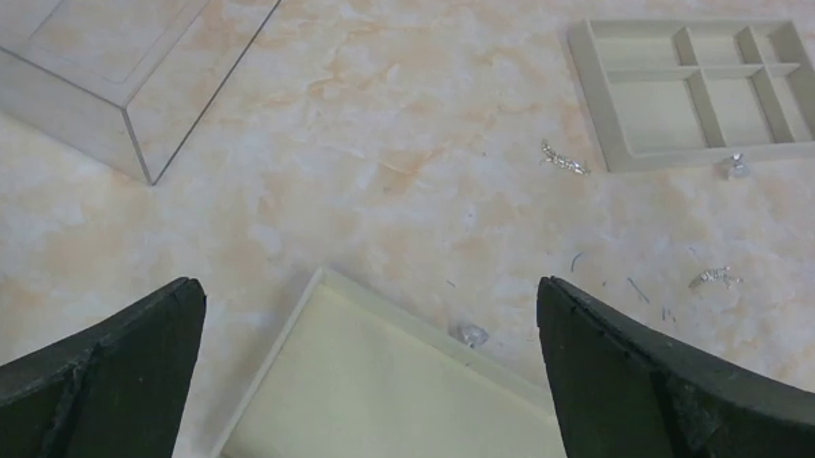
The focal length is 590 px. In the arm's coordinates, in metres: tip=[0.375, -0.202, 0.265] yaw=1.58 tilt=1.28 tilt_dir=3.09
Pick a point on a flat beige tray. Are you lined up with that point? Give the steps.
Flat beige tray: at (393, 422)
Where the gripper would land if it went straight down: (292, 397)
Error right in the picture ≈ 0.066 m
Error up in the picture ≈ -0.014 m
Picture right, in the arm's axes = (cos(yaw), sin(yaw)) = (cos(1.58), sin(1.58)) = (-0.009, 1.000)
Picture up, in the arm's axes = (-sin(yaw), cos(yaw)) = (-1.000, -0.009)
Move = error right × picture right + error up × picture up = 0.066 × (-0.009, 1.000) + (-0.014) × (-1.000, -0.009) = (0.013, 0.066) m
New position = tip + move = (0.375, -0.202) + (0.013, 0.066) = (0.388, -0.136) m
Distance to move = √(0.013² + 0.066²) = 0.067 m
Lined up (within 0.02 m)? 0.067 ≥ 0.02, so no
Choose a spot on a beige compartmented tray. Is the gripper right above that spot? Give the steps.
Beige compartmented tray: at (650, 111)
Where the gripper would land if it went straight down: (292, 397)
Error right in the picture ≈ 0.297 m
Error up in the picture ≈ 0.244 m
Picture right, in the arm's axes = (cos(yaw), sin(yaw)) = (cos(1.58), sin(1.58)) = (-0.009, 1.000)
Picture up, in the arm's axes = (-sin(yaw), cos(yaw)) = (-1.000, -0.009)
Move = error right × picture right + error up × picture up = 0.297 × (-0.009, 1.000) + 0.244 × (-1.000, -0.009) = (-0.247, 0.295) m
New position = tip + move = (0.375, -0.202) + (-0.247, 0.295) = (0.128, 0.093) m
Distance to move = √((-0.247)² + 0.295²) = 0.385 m
Lined up (within 0.02 m)? 0.385 ≥ 0.02, so no
